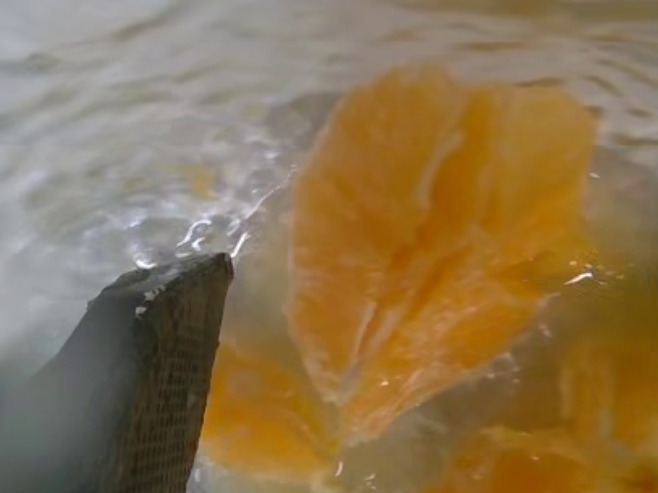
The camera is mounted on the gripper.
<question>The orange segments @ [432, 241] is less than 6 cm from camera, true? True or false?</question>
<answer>False.</answer>
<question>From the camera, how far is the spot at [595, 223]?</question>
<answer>9.3 cm.</answer>
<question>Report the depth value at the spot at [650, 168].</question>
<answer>9.0 cm.</answer>
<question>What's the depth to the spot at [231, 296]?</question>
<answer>10.7 cm.</answer>
